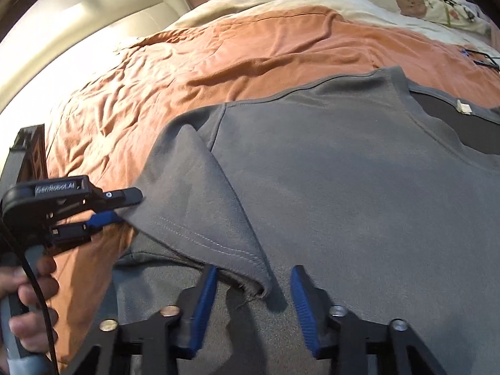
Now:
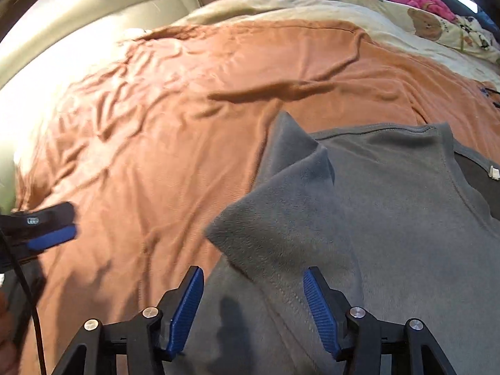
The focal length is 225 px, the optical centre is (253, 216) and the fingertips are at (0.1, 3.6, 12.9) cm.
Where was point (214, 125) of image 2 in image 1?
[193, 105]
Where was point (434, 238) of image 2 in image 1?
[390, 163]
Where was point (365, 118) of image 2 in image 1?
[321, 78]
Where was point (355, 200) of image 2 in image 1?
[299, 138]
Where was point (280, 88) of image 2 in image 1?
[246, 67]
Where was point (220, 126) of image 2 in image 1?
[197, 106]
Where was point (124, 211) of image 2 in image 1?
[118, 182]
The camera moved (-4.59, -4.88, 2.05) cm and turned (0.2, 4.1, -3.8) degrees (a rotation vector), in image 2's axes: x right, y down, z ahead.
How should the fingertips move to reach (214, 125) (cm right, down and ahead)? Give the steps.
Match in image 1: (193, 105)
Lens distortion: too large to triangulate
Estimated depth ≈ 24.3 cm
Right of the camera ≈ -4.6 cm
Down from the camera ≈ -10.6 cm
Offset = (right, down, depth) - fingertips = (-4.6, -10.6, 24.3) - (0.1, 3.6, 12.9) = (-4.7, -14.2, 11.4) cm
Between the fingers? no
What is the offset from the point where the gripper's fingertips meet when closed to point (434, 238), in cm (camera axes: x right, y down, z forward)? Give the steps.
Match in image 1: (390, 163)
Lens distortion: too large to triangulate
Estimated depth ≈ 12.4 cm
Right of the camera ≈ 13.2 cm
Down from the camera ≈ 1.6 cm
Offset = (right, down, depth) - fingertips = (13.2, 1.6, 12.4) - (0.1, 3.6, 12.9) = (13.1, -2.0, -0.5) cm
Between the fingers? no
